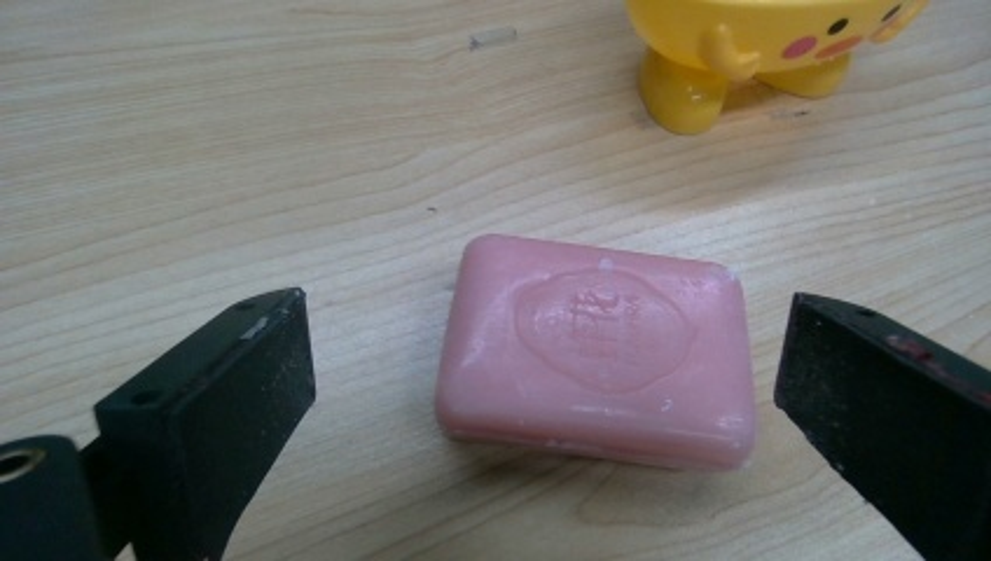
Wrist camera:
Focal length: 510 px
Query: The soap at x=597, y=351 — real length? In m, please.
Result: roughly 0.074 m
Query: What's the grasp width for the soap at x=597, y=351? In m, please.
Result: roughly 0.051 m
